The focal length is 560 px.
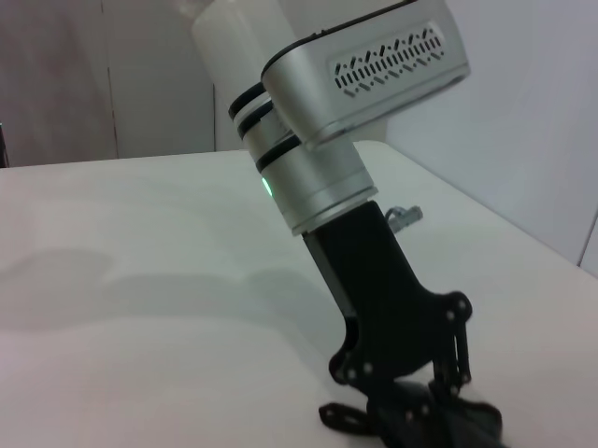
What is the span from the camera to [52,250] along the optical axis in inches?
20.90

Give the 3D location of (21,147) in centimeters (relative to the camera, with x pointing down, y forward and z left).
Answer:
(-22.0, 160.6, 79.5)

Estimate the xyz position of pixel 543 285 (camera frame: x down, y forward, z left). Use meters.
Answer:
(0.057, 0.553, -0.231)

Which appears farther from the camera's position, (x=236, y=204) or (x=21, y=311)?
(x=236, y=204)

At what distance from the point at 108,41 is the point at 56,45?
0.129 meters

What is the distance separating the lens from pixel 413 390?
33.0cm

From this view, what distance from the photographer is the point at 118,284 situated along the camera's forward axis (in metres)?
0.493

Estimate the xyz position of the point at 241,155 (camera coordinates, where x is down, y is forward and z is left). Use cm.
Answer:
(-9.6, 76.8, 8.6)

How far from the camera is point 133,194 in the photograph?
2.121 ft

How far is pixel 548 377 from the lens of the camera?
0.434 m

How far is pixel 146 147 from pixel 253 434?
1.477m

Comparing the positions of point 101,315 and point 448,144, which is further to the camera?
point 448,144

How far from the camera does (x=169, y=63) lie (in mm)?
1675

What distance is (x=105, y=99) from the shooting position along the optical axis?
62.06 inches

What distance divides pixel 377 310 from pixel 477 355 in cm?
17.4

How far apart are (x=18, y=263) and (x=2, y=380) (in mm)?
150

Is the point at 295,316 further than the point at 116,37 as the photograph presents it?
No

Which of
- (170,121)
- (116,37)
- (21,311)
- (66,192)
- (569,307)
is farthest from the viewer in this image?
(170,121)

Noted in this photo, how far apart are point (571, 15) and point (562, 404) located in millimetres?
375

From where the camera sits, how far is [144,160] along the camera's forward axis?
73.5 centimetres

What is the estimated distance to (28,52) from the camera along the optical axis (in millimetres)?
1466

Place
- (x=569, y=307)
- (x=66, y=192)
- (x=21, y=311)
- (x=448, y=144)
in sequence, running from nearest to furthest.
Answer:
(x=21, y=311), (x=569, y=307), (x=66, y=192), (x=448, y=144)

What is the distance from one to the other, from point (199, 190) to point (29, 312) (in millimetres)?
259
